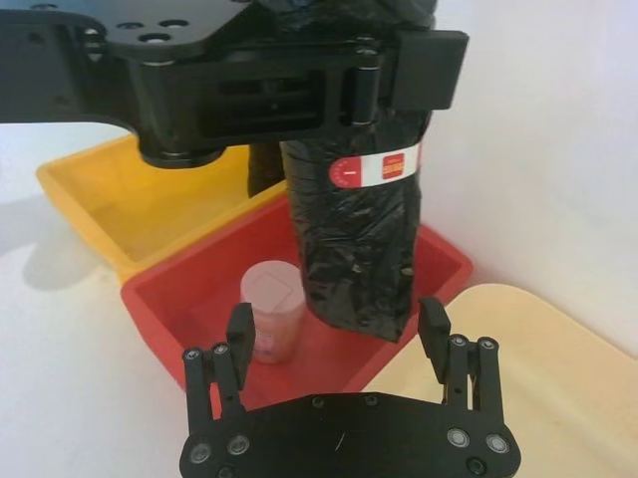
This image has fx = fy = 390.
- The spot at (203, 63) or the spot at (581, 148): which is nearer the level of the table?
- The spot at (581, 148) is lower.
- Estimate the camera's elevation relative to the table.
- It's 0.330 m up.
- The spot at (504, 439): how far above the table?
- Its height is 0.234 m.
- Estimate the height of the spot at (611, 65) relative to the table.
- Its height is 0.224 m.
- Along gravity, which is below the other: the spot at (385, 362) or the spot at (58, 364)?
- It's the spot at (58, 364).
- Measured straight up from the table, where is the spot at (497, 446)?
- Its height is 0.234 m.
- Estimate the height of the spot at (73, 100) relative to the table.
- Its height is 0.273 m.
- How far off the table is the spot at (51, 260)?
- Its height is 0.000 m.
